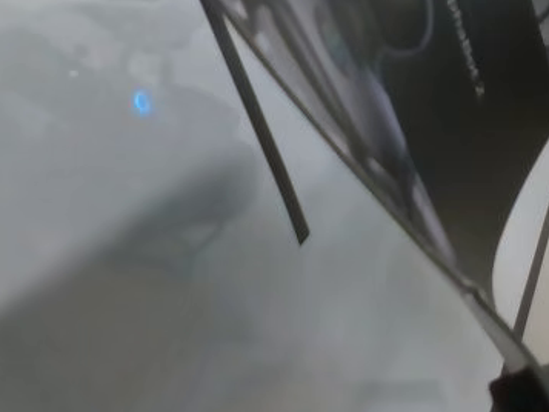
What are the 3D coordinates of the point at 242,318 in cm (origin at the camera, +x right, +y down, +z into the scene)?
(-1.6, 5.5, 44.6)

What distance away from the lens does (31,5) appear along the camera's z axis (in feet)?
1.210

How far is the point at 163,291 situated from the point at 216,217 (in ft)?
0.205

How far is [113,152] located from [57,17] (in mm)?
58

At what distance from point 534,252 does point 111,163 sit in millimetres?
689

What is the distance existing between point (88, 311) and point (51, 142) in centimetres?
6.6

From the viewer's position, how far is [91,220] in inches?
14.43

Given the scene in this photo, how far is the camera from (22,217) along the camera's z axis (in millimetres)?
334

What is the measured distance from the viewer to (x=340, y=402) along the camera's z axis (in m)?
0.507

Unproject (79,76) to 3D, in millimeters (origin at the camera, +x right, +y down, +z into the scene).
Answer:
(-80, -53, 385)

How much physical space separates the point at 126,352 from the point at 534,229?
72.5 centimetres

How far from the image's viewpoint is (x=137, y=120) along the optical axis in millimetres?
412

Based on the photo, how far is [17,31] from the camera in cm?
35.9

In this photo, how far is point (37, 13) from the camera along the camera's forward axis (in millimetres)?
372

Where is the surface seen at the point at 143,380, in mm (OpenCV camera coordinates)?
(-52, 70, 372)

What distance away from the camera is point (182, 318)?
0.404 meters

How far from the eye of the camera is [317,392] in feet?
1.601

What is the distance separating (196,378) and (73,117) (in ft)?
0.402
